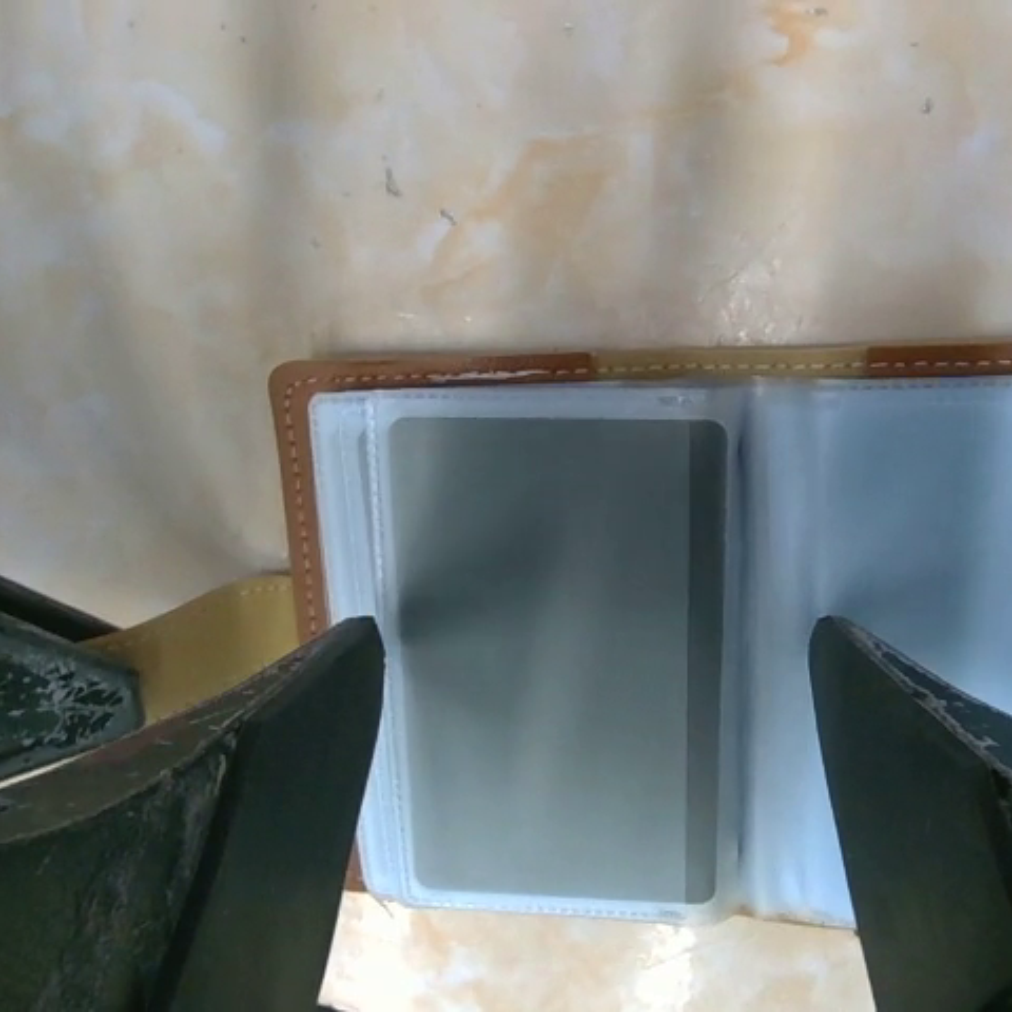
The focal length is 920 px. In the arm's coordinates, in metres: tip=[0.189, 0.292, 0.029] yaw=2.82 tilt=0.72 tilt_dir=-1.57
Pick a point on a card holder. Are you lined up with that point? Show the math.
Card holder: at (597, 536)
Going straight down, the gripper lands at: (601, 632)
Gap right in the picture ≈ -0.001 m
Gap up in the picture ≈ 0.016 m
Picture right, in the arm's axes = (cos(yaw), sin(yaw)) = (cos(2.82), sin(2.82)) = (-0.949, 0.316)
Picture up, in the arm's axes = (-sin(yaw), cos(yaw)) = (-0.316, -0.949)
Move = gap right × picture right + gap up × picture up = -0.001 × (-0.949, 0.316) + 0.016 × (-0.316, -0.949) = (-0.004, -0.015) m
Goal = tip + move = (0.189, 0.292) + (-0.004, -0.015) = (0.185, 0.277) m
Distance to move = √((-0.004)² + (-0.015)²) = 0.016 m
Lined up (within 0.02 m)? 0.016 < 0.02, so yes
